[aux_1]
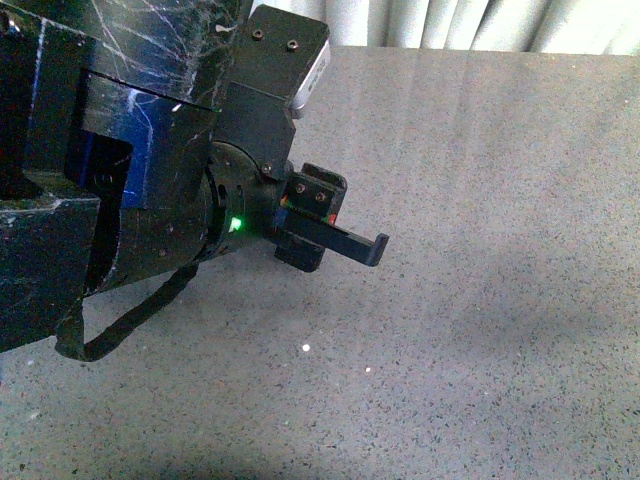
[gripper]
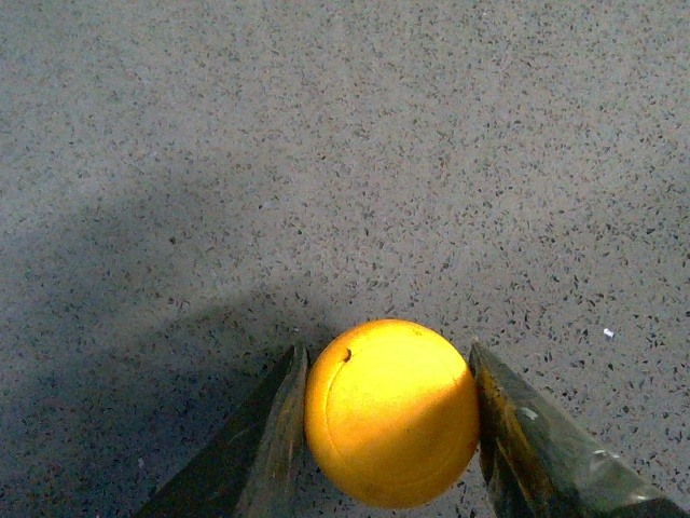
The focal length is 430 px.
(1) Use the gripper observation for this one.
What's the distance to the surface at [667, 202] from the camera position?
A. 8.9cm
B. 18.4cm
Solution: B
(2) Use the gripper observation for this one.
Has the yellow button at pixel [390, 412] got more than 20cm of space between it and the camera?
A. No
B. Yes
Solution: A
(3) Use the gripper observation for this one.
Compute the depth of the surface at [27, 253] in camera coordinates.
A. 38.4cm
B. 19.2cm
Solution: B
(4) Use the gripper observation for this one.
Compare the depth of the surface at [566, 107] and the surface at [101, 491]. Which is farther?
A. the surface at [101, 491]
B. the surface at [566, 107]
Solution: B
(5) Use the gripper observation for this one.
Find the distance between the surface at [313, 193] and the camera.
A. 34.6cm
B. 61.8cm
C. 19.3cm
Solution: C
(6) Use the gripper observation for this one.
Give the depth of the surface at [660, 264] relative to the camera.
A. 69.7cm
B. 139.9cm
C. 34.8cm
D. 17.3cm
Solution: D
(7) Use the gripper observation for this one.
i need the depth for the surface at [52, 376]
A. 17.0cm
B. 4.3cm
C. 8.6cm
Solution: A
